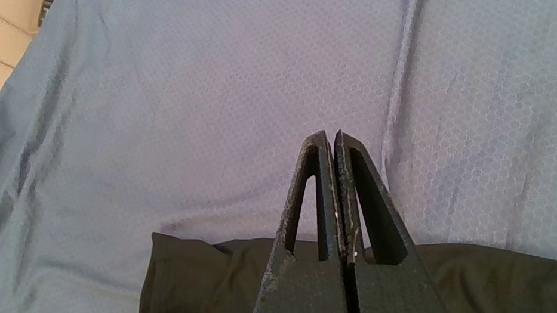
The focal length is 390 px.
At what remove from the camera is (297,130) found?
396mm

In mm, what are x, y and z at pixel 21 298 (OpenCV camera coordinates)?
(-317, 177, 488)

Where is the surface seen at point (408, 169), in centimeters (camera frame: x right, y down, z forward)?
(11.5, 1.1, 33.4)

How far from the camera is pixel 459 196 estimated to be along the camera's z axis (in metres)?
0.311

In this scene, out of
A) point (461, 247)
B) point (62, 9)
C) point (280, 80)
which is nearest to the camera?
point (461, 247)

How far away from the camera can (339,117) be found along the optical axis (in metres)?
0.379

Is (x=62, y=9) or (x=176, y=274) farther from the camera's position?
(x=62, y=9)

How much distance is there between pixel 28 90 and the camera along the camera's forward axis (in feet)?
1.935

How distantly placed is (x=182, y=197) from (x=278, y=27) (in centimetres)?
22.2

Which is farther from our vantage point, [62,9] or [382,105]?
[62,9]

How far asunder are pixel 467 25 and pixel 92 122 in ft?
1.527

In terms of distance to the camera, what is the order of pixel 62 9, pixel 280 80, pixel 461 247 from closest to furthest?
pixel 461 247 < pixel 280 80 < pixel 62 9

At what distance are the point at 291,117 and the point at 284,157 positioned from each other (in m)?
0.043

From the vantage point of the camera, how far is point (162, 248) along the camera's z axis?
15.99 inches

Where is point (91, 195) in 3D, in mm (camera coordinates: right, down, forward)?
(-232, 49, 487)

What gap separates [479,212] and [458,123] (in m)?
0.079

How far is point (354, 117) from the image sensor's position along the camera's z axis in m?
0.371

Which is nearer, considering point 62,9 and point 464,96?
point 464,96

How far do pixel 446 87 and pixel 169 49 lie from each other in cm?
34.9

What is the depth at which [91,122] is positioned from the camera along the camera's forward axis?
523 millimetres

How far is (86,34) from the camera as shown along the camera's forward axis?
0.582 metres

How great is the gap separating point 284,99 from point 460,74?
6.90 inches

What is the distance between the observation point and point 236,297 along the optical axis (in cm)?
36.5
